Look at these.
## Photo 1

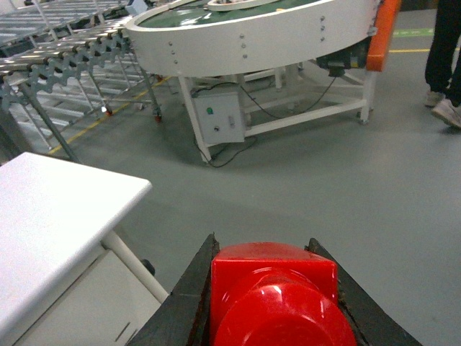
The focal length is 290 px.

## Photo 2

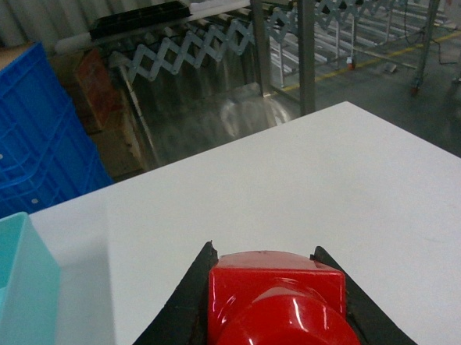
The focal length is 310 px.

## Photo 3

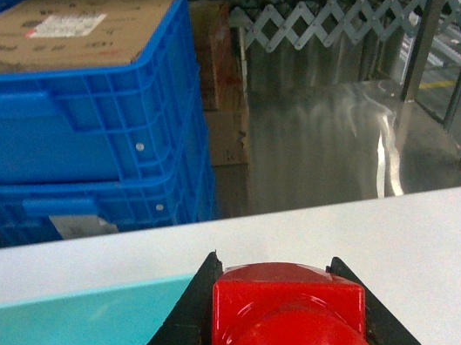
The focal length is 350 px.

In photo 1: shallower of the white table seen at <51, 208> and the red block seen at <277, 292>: The red block
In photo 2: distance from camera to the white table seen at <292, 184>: 21.0 inches
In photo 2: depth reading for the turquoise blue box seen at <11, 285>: 12.0 inches
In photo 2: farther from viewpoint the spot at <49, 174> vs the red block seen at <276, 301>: The spot at <49, 174>
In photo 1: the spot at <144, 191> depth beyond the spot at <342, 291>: 20.6 inches
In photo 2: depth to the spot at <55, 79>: 33.3 inches
